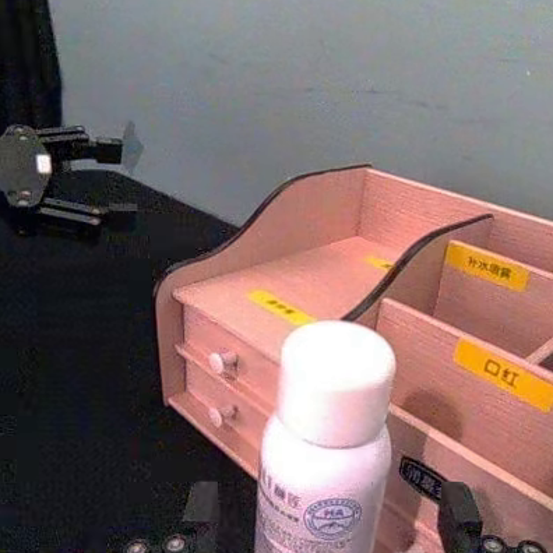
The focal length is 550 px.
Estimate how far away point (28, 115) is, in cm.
89.1
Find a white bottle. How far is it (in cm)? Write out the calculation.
Pixel: (327, 443)
Edge pixels: (262, 469), (386, 476)
Span in the image = √((386 − 262)² + (476 − 469)²) = 124 px
Physical span ≈ 4.0 cm
Distance from the camera = focal length × physical span ÷ span in the image = 550 × 4.0 ÷ 124 = 17.7 cm
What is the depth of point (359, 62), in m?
0.491
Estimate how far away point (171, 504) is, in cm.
29.3
